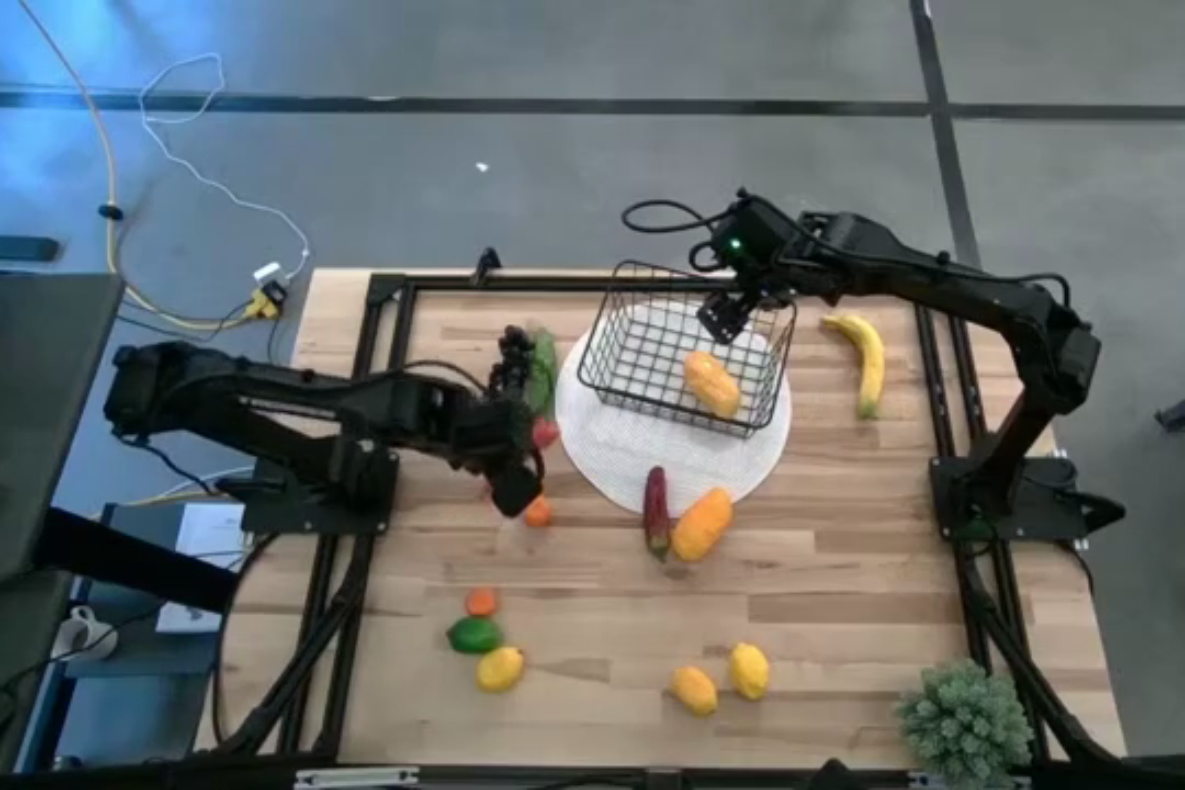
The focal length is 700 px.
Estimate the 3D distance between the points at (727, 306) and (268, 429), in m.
0.563
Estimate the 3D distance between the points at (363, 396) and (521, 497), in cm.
22.9
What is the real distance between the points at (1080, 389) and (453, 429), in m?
0.641
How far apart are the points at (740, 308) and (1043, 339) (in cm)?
33.4
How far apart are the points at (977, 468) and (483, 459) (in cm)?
62.7
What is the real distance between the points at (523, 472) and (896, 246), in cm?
49.6
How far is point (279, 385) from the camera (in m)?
0.690
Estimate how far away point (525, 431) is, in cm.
79.5
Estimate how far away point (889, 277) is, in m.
0.696
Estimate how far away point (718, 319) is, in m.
0.845
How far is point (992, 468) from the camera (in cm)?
88.7
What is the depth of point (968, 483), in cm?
93.0
